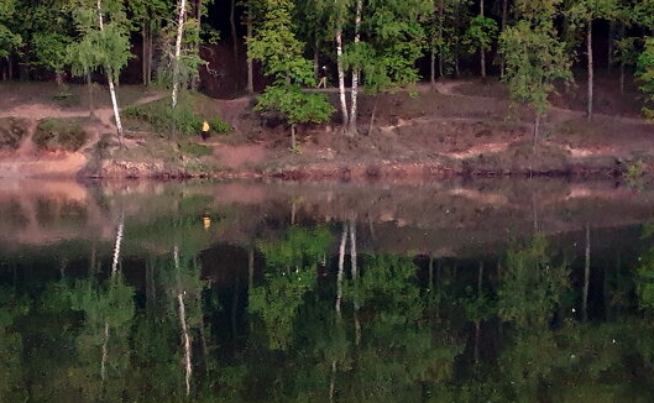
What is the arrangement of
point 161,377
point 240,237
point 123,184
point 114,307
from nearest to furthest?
point 161,377 < point 114,307 < point 240,237 < point 123,184

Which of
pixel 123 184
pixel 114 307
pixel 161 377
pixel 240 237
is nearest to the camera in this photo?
pixel 161 377

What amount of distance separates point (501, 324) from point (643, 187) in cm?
2472

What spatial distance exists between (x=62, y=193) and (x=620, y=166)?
2208 centimetres

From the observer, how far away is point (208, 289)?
78.0 feet

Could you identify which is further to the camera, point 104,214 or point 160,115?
point 160,115

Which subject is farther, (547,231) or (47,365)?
(547,231)

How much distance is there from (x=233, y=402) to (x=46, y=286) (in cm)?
929

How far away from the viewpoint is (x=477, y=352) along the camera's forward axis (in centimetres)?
1887

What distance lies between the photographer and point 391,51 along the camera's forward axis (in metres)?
49.0

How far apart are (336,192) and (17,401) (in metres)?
27.7

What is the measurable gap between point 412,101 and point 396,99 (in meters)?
0.80

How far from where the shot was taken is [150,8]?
51524 millimetres

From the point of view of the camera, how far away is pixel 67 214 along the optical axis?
3553cm

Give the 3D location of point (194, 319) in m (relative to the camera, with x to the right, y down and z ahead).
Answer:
(-2.46, 2.19, 21.03)

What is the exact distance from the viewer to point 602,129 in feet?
159

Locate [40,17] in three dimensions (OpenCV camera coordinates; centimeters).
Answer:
(-1304, -835, 5029)

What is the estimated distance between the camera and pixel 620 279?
2507 cm

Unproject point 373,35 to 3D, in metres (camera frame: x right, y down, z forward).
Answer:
(2.01, -7.20, 49.09)

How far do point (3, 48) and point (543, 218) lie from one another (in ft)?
87.7

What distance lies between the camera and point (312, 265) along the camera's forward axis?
27020mm

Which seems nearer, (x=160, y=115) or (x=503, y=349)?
(x=503, y=349)

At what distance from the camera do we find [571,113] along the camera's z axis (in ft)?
166
